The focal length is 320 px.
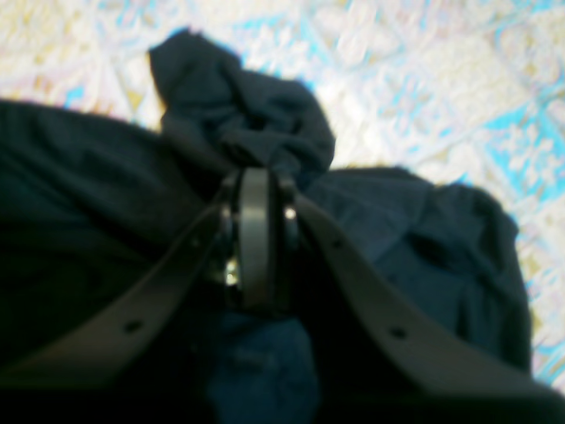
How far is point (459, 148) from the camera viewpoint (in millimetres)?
288

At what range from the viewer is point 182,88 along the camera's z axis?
0.688ft

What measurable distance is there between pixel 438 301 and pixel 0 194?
10.79 inches

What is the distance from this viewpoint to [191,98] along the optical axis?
206 millimetres

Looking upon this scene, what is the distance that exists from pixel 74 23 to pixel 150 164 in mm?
148

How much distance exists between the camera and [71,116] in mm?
207

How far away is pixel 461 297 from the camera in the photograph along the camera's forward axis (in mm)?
233

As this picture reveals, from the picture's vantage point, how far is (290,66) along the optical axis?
275 mm

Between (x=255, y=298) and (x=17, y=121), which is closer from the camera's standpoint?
(x=255, y=298)

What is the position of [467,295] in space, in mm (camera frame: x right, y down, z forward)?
(129, 58, 233)

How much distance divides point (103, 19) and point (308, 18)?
175 millimetres

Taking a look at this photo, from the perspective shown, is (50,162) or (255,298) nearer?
(255,298)

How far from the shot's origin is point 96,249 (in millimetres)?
167

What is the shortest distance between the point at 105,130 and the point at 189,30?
0.390 feet

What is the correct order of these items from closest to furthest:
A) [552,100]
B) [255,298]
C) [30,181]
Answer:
1. [255,298]
2. [30,181]
3. [552,100]

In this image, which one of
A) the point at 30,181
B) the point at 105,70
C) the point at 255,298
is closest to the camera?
the point at 255,298

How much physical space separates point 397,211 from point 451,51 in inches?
8.42

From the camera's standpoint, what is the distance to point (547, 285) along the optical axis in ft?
0.859

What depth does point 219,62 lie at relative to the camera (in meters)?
0.222

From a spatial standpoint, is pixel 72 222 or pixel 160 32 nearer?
pixel 72 222

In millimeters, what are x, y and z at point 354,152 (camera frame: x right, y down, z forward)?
(56, -47, 261)

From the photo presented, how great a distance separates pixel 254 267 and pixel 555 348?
26.8cm

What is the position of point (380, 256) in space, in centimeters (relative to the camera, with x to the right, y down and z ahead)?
(6.1, 2.8, 20.5)
